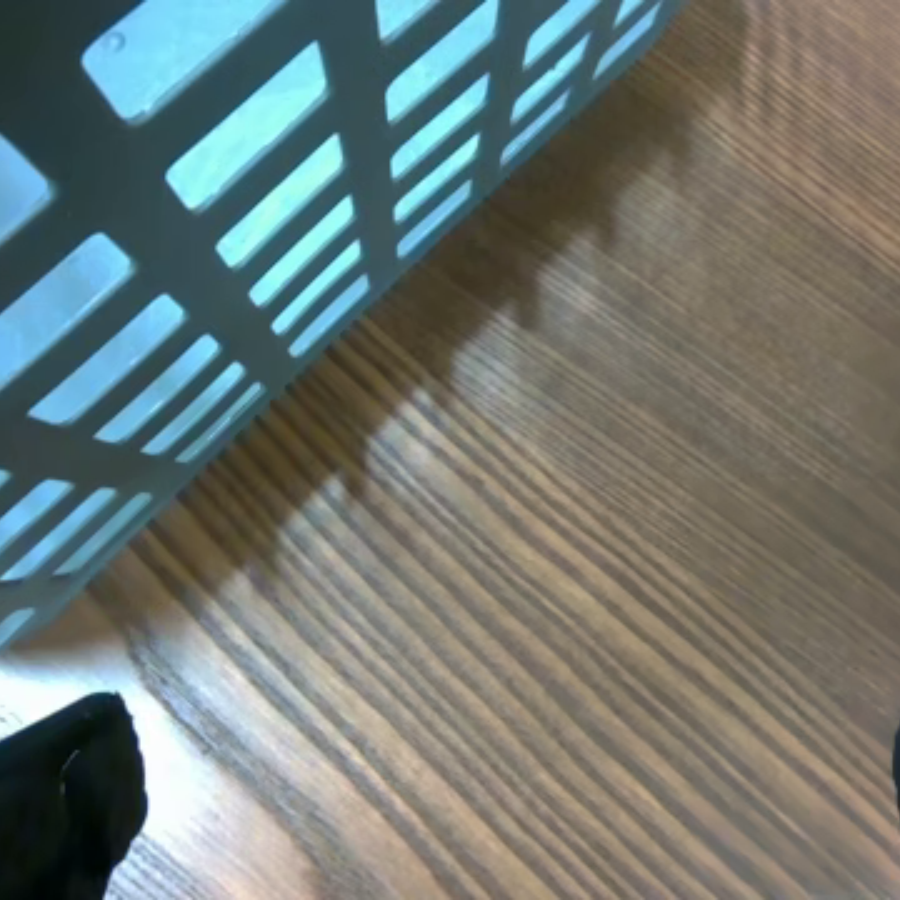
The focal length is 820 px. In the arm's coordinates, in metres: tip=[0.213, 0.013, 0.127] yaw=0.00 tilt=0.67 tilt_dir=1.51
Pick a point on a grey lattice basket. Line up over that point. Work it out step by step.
Grey lattice basket: at (106, 298)
Going straight down, the gripper lands at: (502, 673)
Offset right in the image ≈ -0.059 m
Offset up in the image ≈ 0.057 m
Image right, in the arm's axes = (cos(yaw), sin(yaw)) = (cos(0.00), sin(0.00)) = (1.000, 0.000)
Image up, in the arm's axes = (-sin(yaw), cos(yaw)) = (0.000, 1.000)
Move = offset right × image right + offset up × image up = -0.059 × (1.000, 0.000) + 0.057 × (0.000, 1.000) = (-0.059, 0.057) m
Goal = tip + move = (0.213, 0.013) + (-0.059, 0.057) = (0.154, 0.070) m
Distance to move = √((-0.059)² + 0.057²) = 0.082 m
Lined up before moving (within 0.02 m)? 0.082 ≥ 0.02, so no
